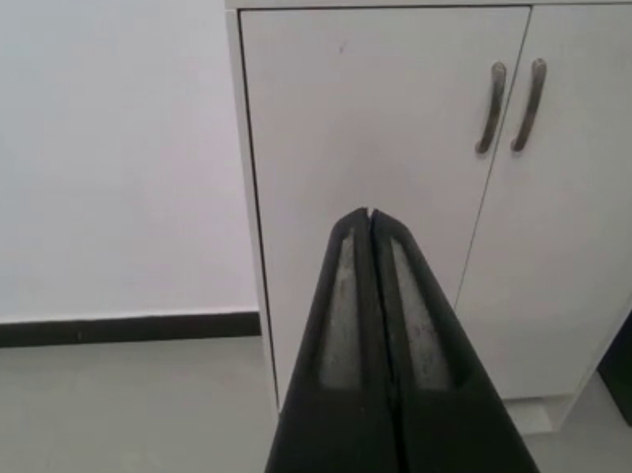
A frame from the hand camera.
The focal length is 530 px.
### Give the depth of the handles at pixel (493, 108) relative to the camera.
469 mm.

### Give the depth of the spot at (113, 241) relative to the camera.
900 mm.

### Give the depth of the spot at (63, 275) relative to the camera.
943 mm.

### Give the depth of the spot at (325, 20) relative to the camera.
410 mm.

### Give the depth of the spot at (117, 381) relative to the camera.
996 mm.

